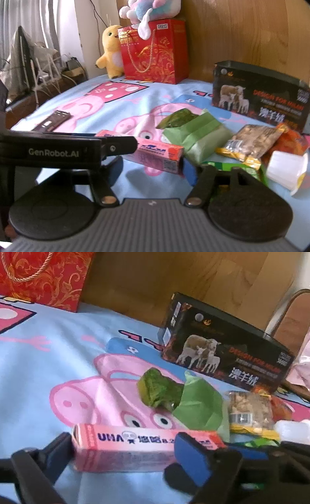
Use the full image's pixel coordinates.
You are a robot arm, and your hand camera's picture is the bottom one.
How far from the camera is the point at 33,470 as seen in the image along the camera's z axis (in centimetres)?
7.4

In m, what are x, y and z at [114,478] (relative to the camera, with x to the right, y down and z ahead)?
(-0.024, 0.063, 0.143)

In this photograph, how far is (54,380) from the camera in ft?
0.667

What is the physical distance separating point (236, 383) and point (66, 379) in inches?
9.74

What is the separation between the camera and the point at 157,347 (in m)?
0.368

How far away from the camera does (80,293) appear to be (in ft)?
1.181

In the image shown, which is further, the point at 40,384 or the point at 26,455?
the point at 40,384

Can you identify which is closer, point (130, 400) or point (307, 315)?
point (130, 400)

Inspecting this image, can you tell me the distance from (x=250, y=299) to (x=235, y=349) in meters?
0.237

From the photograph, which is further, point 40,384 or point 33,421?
point 40,384

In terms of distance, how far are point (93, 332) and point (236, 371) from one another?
21.0 centimetres

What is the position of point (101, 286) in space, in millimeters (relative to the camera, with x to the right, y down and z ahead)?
(-103, -181, 454)

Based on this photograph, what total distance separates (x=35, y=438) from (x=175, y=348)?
224 millimetres

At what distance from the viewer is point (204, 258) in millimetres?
442

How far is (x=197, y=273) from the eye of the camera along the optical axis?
46.0 cm

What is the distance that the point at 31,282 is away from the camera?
331 mm

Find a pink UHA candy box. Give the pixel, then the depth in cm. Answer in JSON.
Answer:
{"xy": [138, 447], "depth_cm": 14.1}

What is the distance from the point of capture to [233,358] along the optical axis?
1.097 ft

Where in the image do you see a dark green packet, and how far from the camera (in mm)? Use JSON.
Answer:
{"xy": [158, 390], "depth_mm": 233}
